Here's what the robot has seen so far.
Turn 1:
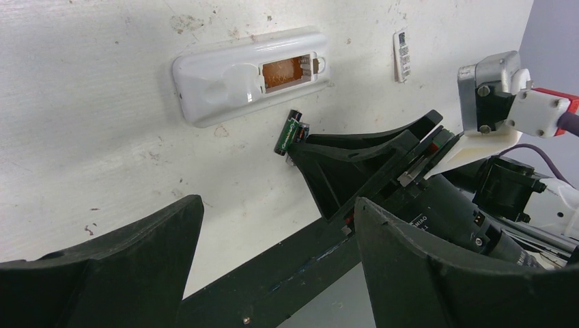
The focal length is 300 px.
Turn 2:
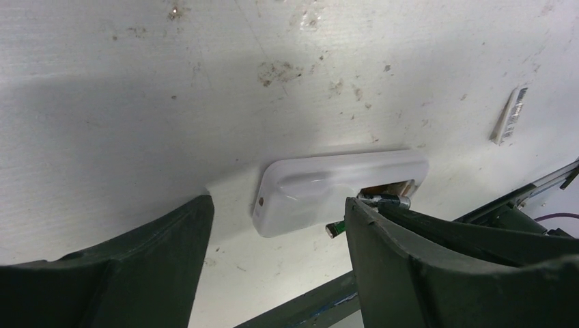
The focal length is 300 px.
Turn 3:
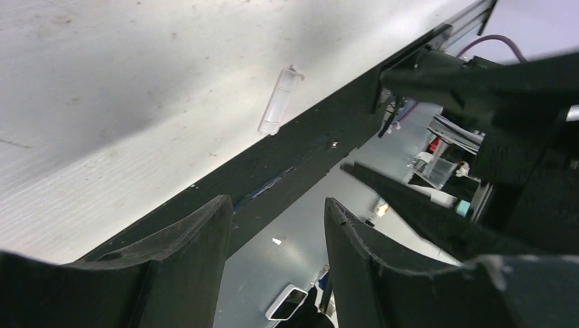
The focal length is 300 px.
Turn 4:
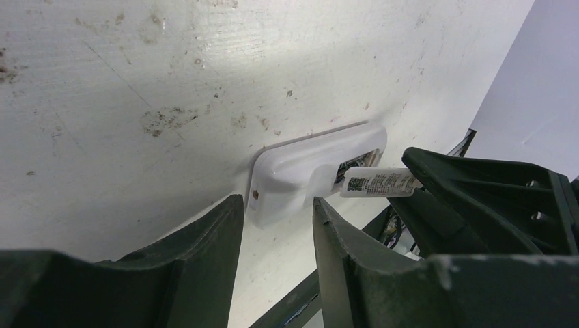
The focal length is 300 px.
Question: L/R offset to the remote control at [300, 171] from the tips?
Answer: Right 1.2 centimetres.

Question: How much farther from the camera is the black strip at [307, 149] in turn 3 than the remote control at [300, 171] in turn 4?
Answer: 16.5 centimetres.

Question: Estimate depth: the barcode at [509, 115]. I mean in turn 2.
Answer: 26.1 centimetres.

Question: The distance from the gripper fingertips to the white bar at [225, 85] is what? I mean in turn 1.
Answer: 9.6 centimetres.

